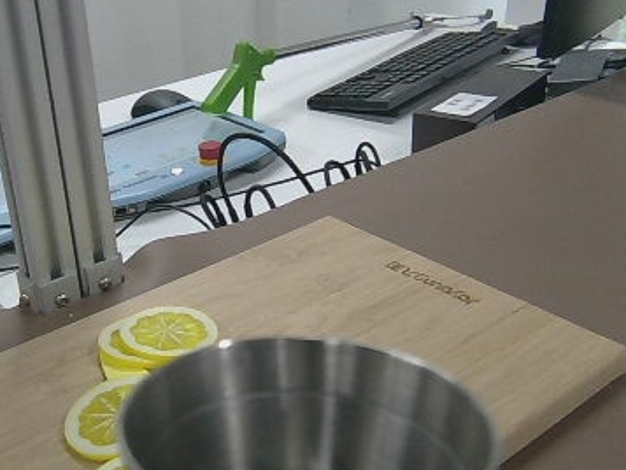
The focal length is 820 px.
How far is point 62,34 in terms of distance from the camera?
47.0cm

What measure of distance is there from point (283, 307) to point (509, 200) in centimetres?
25.8

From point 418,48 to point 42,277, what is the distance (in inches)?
41.18

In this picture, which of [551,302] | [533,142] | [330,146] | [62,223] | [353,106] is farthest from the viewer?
[353,106]

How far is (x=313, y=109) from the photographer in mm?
1219

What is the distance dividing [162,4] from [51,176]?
7.751 ft

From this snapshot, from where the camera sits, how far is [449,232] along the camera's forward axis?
0.631 meters

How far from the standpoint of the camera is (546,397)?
0.427 meters

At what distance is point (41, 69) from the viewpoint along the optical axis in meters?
0.468

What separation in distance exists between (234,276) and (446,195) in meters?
0.229

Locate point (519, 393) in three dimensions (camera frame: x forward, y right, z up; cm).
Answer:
(43.0, 10.4, -8.1)

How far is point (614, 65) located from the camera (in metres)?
1.173

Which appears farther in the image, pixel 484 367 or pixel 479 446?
pixel 484 367

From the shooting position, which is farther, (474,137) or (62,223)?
(474,137)

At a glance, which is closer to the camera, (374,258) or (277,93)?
(374,258)

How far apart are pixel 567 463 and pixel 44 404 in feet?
0.867

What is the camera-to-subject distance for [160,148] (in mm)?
1012

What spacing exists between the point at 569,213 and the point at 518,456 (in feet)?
0.956

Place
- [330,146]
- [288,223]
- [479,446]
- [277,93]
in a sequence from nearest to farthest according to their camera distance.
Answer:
[479,446]
[288,223]
[330,146]
[277,93]

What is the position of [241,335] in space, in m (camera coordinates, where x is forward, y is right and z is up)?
(0.477, -0.042, -0.059)

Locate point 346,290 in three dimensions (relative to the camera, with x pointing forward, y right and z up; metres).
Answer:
(0.525, 0.021, -0.035)

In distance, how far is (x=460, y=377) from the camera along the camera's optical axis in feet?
1.448

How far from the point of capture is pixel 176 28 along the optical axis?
2.780m
